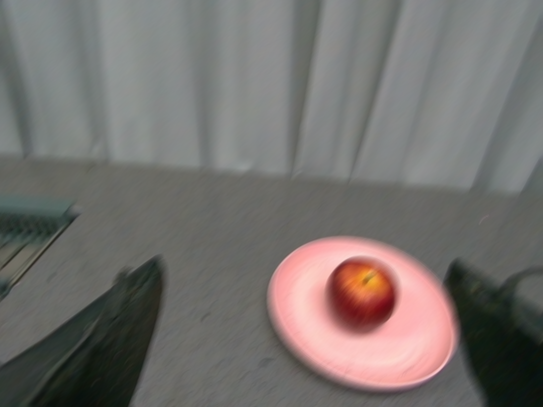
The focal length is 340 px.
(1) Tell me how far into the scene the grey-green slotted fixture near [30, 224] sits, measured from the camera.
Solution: about 22.9 in
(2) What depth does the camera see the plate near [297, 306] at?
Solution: about 16.8 in
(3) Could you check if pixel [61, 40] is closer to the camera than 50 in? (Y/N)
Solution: Y
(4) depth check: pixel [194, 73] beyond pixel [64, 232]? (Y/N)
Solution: Y
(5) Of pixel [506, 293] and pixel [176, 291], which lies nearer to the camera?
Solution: pixel [506, 293]
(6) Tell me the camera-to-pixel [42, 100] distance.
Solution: about 26.2 in
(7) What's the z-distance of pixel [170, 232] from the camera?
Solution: about 21.6 in
